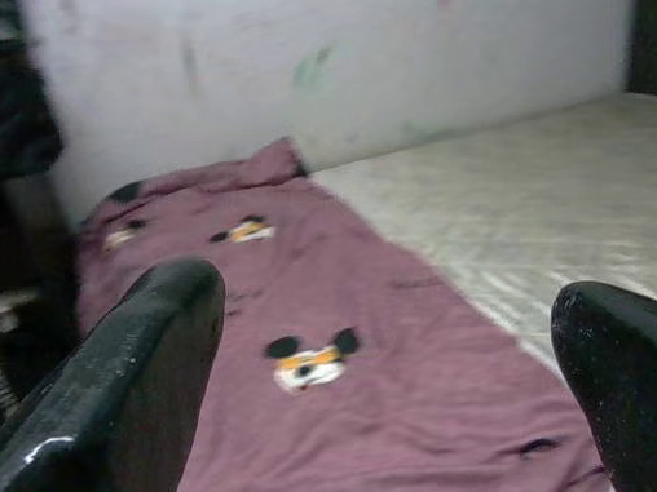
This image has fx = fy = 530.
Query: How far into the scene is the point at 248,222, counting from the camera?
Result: 1.109 metres
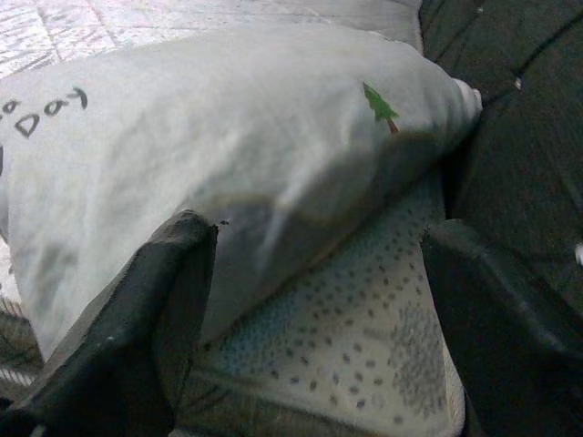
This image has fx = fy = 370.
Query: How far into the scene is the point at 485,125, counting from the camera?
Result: 0.456 metres
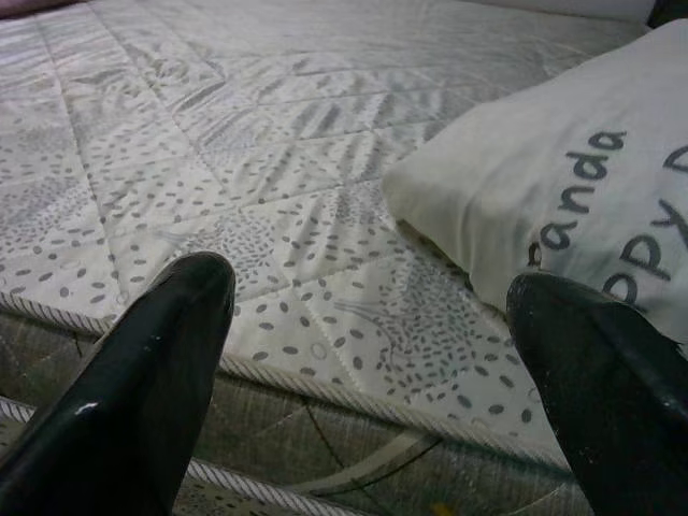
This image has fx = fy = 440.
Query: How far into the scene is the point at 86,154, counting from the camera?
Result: 0.397 metres
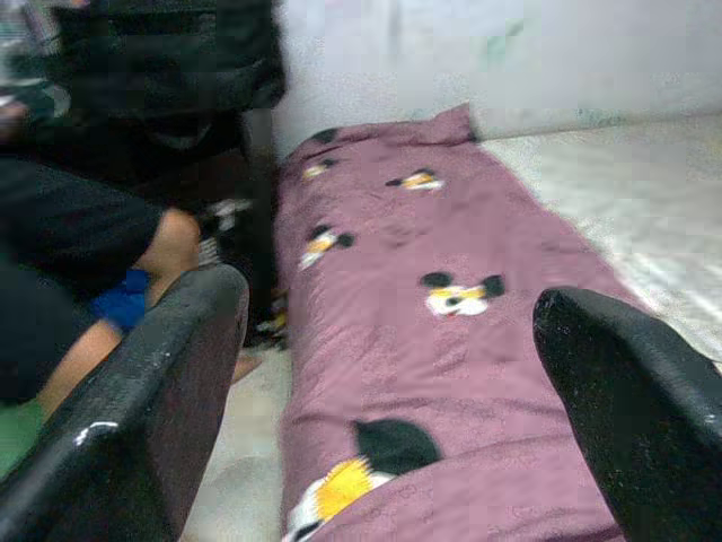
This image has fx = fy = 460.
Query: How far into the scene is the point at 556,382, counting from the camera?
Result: 0.094 metres
